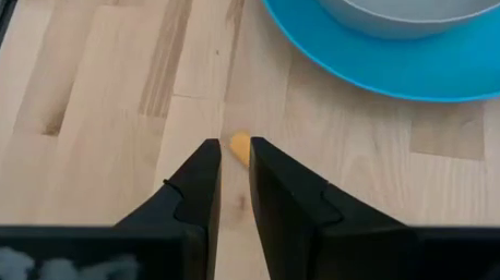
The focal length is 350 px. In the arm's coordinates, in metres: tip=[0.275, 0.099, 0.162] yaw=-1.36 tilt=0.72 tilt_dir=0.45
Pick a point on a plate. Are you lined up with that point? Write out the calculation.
Plate: at (477, 62)
Spot straight below the gripper: (259, 188)
Error right in the picture ≈ 0.160 m
Error up in the picture ≈ 0.084 m
Picture right, in the arm's axes = (cos(yaw), sin(yaw)) = (cos(-1.36), sin(-1.36)) = (0.209, -0.978)
Picture up, in the arm's axes = (-sin(yaw), cos(yaw)) = (0.978, 0.209)
Move = error right × picture right + error up × picture up = 0.160 × (0.209, -0.978) + 0.084 × (0.978, 0.209) = (0.116, -0.139) m
Target = tip + move = (0.275, 0.099) + (0.116, -0.139) = (0.391, -0.040) m
Length of the move = √(0.116² + (-0.139)²) = 0.181 m
Lined up (within 0.02 m)? 0.181 ≥ 0.02, so no
